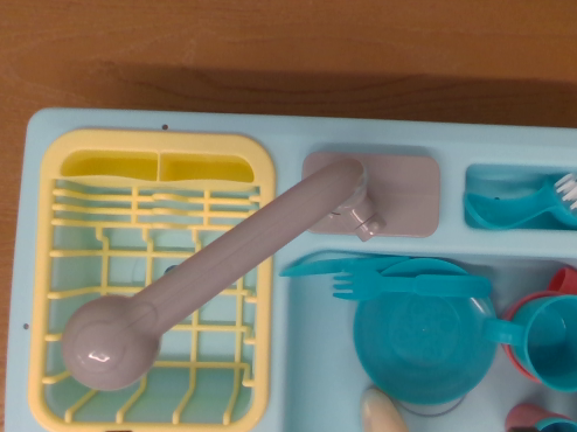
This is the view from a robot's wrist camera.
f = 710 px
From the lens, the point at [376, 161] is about 424 mm away.
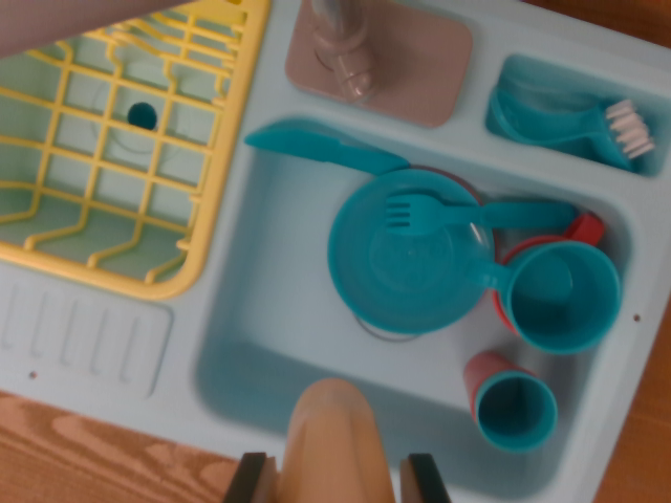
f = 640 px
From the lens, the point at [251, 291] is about 392 mm away.
